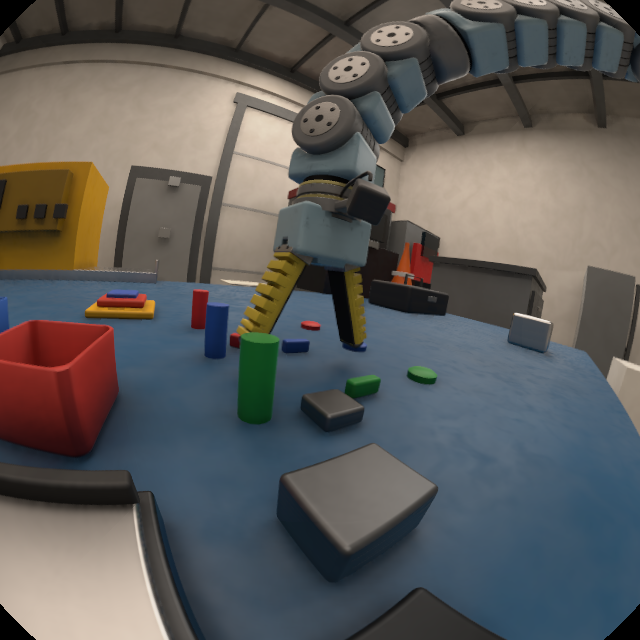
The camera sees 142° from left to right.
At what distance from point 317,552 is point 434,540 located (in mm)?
55

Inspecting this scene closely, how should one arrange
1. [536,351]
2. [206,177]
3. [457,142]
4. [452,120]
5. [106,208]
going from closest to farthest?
1. [536,351]
2. [206,177]
3. [106,208]
4. [452,120]
5. [457,142]

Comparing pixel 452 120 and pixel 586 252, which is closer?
pixel 586 252

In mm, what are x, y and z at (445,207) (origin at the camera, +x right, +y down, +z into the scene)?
(2301, -2063, 4035)

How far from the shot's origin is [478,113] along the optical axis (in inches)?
116.00

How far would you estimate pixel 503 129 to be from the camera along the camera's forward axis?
2.809 m

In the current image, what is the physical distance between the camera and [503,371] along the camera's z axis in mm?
344

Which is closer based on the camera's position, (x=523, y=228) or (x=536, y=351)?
(x=536, y=351)

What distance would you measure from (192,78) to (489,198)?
5000 mm

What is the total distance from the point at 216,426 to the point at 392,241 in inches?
133.05

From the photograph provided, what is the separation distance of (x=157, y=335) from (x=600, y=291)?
3.457 metres

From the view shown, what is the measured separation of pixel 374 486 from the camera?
7.8 centimetres

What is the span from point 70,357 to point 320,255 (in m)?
0.217

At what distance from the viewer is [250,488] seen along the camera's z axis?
98 millimetres

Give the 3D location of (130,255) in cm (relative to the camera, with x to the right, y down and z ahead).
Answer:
(-156.5, -53.3, 168.4)

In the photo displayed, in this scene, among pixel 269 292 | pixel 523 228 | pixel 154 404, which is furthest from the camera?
pixel 523 228

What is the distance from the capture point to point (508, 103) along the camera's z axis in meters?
2.333

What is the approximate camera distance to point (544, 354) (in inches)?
21.94

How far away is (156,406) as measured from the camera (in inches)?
5.61

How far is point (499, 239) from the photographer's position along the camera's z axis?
3257mm

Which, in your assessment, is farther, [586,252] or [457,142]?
[457,142]

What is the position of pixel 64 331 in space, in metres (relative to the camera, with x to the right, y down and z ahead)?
(-0.176, 0.008, 0.115)

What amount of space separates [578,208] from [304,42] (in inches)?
181.93
